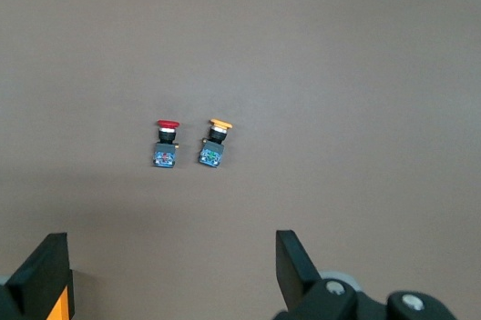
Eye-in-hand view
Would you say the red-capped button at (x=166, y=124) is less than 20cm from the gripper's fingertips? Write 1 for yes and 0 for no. 0
